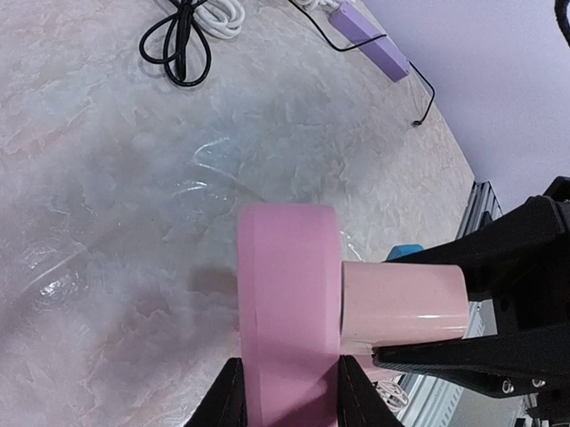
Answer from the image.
Question: How far off is the surface at (150, 91) from whoever took this picture?
Answer: 9.1 inches.

Question: How far off is the surface at (267, 49) from whoever took this picture?
Answer: 12.7 inches.

Question: How far off is the surface at (292, 320) from whoever took this picture?
Answer: 3.3 inches.

